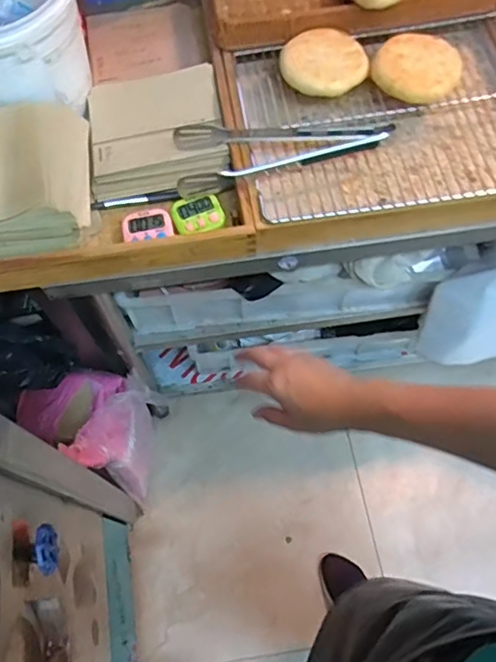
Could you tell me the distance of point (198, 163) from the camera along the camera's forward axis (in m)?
0.763

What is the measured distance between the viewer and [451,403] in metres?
0.465

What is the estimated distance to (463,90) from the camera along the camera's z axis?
77.9cm

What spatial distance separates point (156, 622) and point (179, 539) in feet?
0.599

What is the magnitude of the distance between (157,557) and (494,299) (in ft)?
3.070

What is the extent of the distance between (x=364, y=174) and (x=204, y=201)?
21.2cm

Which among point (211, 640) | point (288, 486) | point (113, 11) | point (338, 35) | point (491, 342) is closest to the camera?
point (338, 35)

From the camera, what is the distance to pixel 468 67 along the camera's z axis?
2.711 feet

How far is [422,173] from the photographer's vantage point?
28.79 inches

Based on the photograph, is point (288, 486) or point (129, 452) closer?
point (129, 452)

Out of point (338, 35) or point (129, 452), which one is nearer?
point (338, 35)

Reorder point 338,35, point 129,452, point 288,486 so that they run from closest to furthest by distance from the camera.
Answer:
point 338,35 < point 129,452 < point 288,486

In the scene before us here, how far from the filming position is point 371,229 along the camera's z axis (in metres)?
0.730

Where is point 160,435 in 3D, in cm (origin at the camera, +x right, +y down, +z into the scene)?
(-22.5, 26.7, 141.5)

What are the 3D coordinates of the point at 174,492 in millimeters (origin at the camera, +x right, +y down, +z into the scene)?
(-184, 401, 1372)

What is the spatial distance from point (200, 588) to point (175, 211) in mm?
952

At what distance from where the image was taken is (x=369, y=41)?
0.832 m

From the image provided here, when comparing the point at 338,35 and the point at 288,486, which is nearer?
the point at 338,35

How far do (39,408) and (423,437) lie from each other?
819 mm

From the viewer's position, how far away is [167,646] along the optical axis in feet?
4.068

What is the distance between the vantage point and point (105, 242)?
723mm

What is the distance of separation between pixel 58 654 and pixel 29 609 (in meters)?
0.082

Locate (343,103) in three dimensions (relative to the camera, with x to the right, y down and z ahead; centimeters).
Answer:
(13.1, -31.6, 77.7)
